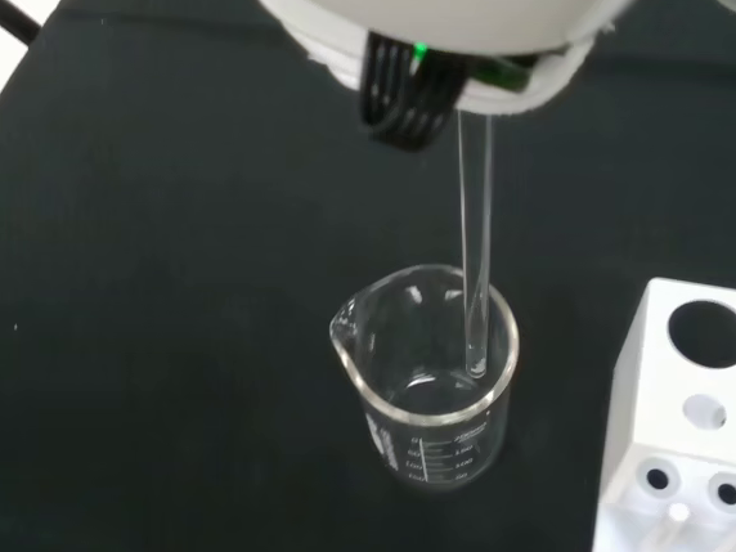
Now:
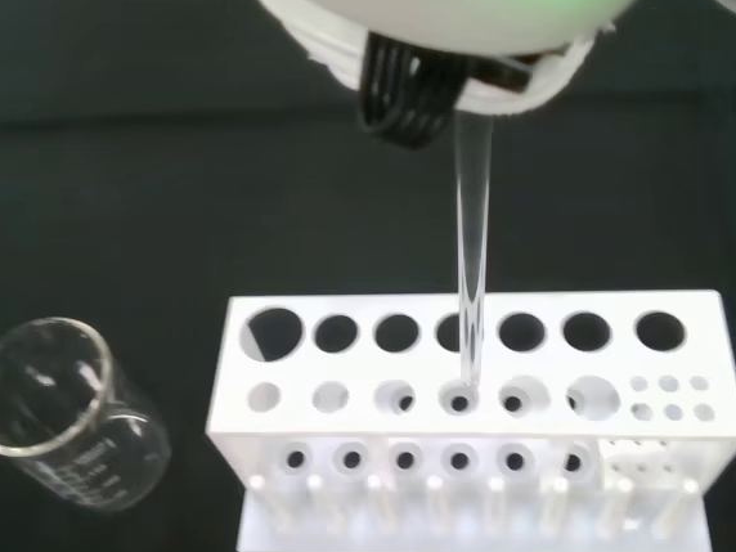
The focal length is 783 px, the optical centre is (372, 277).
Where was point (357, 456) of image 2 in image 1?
[734, 491]
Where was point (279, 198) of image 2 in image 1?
[628, 167]
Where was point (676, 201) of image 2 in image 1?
out of view
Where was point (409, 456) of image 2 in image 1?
out of view
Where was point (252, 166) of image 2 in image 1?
[595, 125]
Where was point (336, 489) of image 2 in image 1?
[708, 525]
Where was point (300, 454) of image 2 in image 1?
[662, 475]
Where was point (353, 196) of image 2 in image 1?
[720, 178]
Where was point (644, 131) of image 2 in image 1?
out of view
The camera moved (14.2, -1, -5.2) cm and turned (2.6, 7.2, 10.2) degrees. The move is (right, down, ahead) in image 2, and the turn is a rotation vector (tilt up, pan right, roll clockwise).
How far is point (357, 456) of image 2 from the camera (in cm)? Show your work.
In image 1: (734, 491)
Lens distortion: small
Without the rotation = (734, 491) rotated by (-2.6, -7.2, -10.2) degrees = (658, 461)
Parallax in x = 658 - 357 = 301 px
Pixels from centre = 658 - 372 = 286 px
Depth = (focal length × move right - pixels from centre × move ahead) / parallax = (783 × 14.2 - 286 × (-5.2)) / 301 = (11118.6 - (-1487.2)) / 301 = 12605.8 / 301 = 41.9 cm
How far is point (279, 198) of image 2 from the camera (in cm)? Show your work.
In image 1: (628, 167)
Lens distortion: small
Without the rotation = (628, 167) rotated by (-2.6, -7.2, -10.2) degrees = (503, 172)
Parallax in x = 503 - 279 = 224 px
Pixels from centre = 503 - 372 = 131 px
Depth = (focal length × move right - pixels from centre × move ahead) / parallax = (783 × 14.2 - 131 × (-5.2)) / 224 = (11118.6 - (-681.2)) / 224 = 11799.8 / 224 = 52.7 cm
